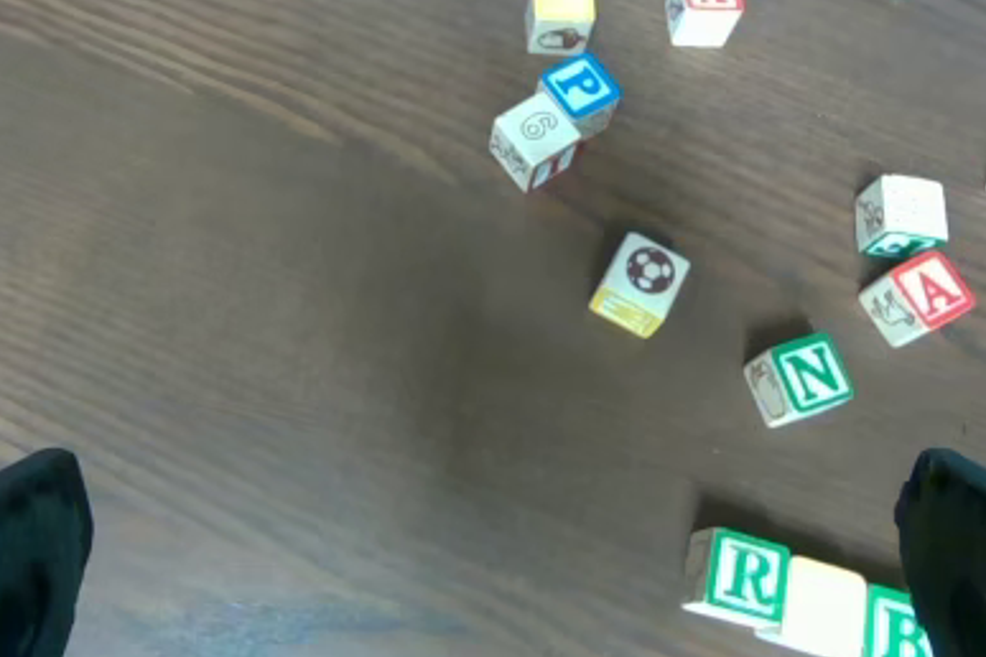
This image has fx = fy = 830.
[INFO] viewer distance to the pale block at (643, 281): 35.4 centimeters
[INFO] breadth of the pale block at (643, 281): 3.0 centimeters
